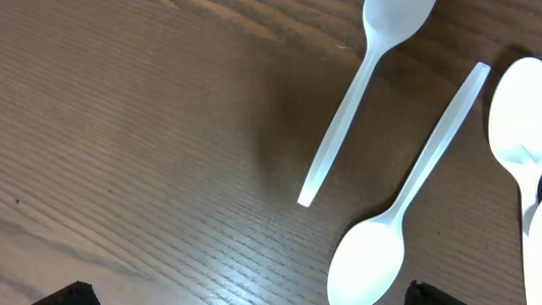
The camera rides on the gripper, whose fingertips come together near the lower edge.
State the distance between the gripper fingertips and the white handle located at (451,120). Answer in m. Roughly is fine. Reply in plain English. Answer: 0.17 m.
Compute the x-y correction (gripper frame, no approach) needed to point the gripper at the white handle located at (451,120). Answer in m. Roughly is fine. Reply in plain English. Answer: Go 0.12 m right and 0.02 m up.
